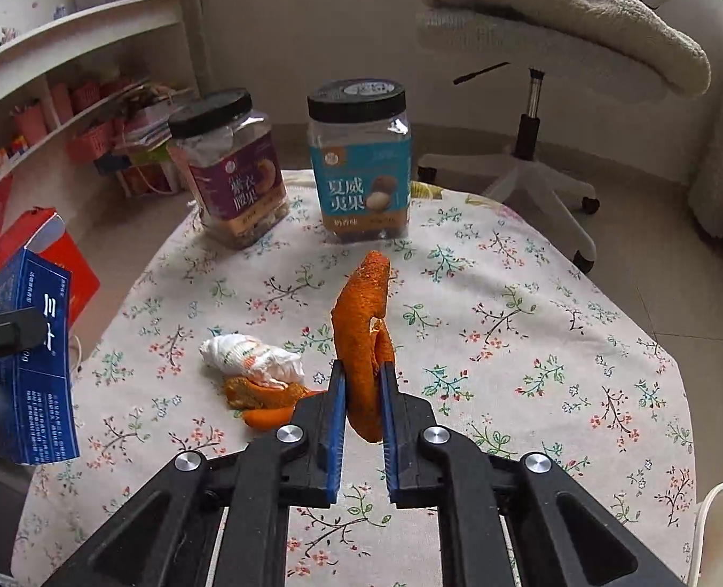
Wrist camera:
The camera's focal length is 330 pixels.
* **closer to viewer the point at (530, 295) vs the crumpled white tissue @ (253, 356):** crumpled white tissue @ (253, 356)
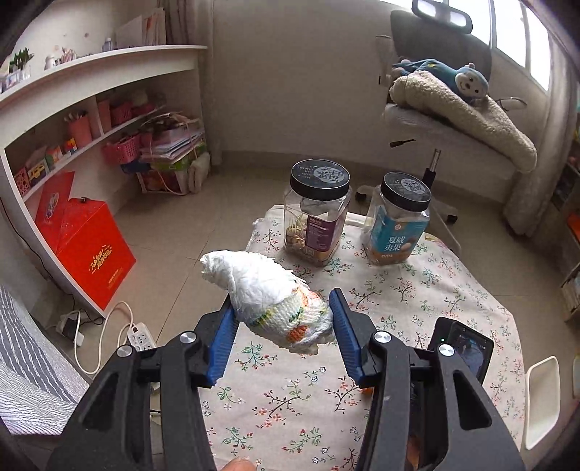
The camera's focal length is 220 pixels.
* **closer to viewer the tablecloth @ (417, 301) vs the point at (294, 159):** tablecloth @ (417, 301)
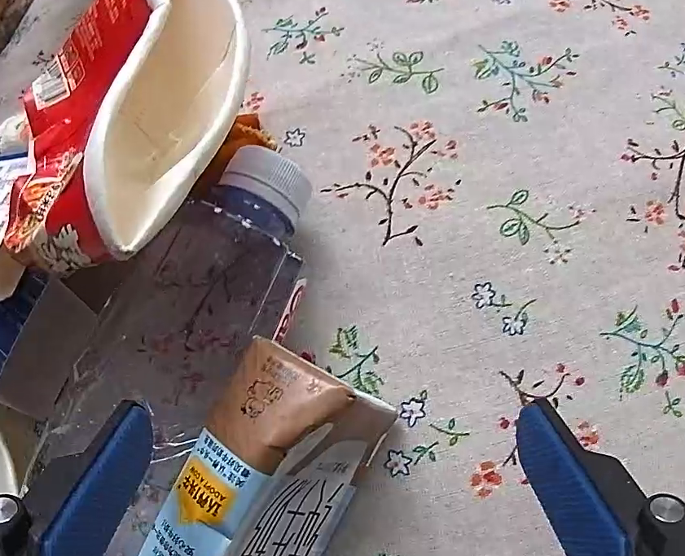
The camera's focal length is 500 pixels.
* **closer to viewer the point at (363, 19) vs the point at (587, 383):** point at (587, 383)
